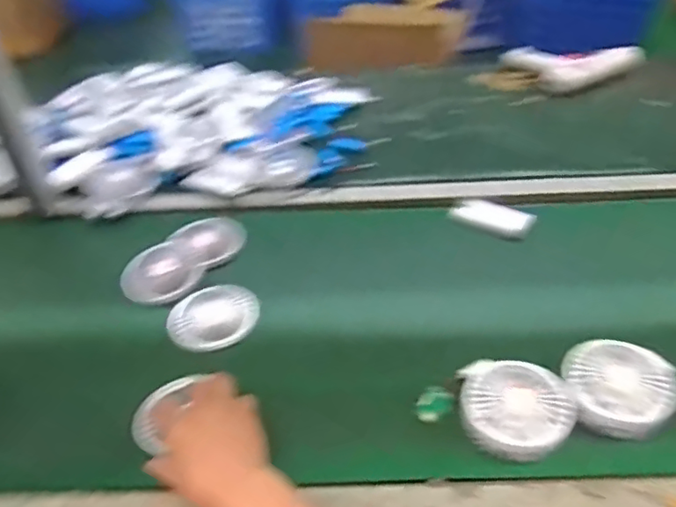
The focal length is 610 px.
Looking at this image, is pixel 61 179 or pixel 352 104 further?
pixel 352 104

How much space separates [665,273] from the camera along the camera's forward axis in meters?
0.68

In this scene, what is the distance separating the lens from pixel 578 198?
76.6 centimetres

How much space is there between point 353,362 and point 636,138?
0.56 meters

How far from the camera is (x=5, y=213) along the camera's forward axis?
0.84 meters

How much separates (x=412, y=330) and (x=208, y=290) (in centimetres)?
24.5

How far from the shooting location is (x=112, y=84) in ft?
3.40

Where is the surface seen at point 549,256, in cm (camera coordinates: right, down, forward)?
(25.7, 0.3, 73.0)

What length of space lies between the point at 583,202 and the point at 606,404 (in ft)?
1.01

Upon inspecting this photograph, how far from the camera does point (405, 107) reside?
3.204ft

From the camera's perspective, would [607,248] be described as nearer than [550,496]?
No

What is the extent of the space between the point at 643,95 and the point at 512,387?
669 mm

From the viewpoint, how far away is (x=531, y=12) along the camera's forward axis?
7.791 ft

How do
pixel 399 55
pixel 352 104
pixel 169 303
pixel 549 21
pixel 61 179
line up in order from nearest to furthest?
pixel 169 303, pixel 61 179, pixel 352 104, pixel 399 55, pixel 549 21

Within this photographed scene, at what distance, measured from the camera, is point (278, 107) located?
0.96 metres

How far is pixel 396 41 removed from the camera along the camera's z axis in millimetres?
1359

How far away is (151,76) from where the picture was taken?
105.4 centimetres

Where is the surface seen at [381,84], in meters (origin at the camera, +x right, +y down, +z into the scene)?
(0.073, -0.286, 1.033)

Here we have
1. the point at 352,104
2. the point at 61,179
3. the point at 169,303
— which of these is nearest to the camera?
the point at 169,303

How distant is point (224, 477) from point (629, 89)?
2.916 feet

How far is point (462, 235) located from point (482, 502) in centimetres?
34.1

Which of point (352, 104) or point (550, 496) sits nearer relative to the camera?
point (550, 496)

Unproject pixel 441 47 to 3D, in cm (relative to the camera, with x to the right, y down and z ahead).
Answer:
(23.7, -47.0, 138.9)
